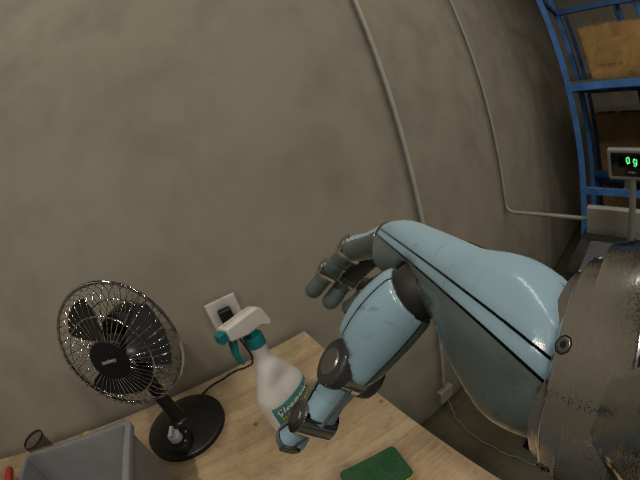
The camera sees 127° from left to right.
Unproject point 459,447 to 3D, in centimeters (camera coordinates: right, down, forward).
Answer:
(65.1, 96.9, 99.0)

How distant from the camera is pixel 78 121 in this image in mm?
463

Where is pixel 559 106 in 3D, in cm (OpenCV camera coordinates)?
(226.8, -126.4, 185.3)

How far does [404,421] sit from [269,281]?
1.563 feet

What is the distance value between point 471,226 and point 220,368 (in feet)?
3.679

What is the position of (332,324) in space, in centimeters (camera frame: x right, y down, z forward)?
(3.8, 25.9, 85.6)

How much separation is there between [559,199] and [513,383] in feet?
8.983

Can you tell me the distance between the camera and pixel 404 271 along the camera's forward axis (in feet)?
0.348

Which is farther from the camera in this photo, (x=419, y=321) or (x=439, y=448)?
(x=439, y=448)

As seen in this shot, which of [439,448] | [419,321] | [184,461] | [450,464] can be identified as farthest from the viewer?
[184,461]

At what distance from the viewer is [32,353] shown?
0.438m

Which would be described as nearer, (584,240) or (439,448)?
(439,448)

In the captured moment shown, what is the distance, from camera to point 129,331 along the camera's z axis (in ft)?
1.400

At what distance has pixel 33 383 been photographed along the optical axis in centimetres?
43.3

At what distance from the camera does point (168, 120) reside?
1.881 feet

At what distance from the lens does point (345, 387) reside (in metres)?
0.110

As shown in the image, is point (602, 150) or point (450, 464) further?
point (602, 150)

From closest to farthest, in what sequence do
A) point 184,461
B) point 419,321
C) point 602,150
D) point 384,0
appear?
1. point 419,321
2. point 184,461
3. point 384,0
4. point 602,150

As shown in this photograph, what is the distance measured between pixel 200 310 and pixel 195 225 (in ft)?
0.696

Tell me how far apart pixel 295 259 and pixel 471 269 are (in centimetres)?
71.1

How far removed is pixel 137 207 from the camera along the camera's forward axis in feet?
1.860

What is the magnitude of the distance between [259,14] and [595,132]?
2.986 meters

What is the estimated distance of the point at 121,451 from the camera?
321mm
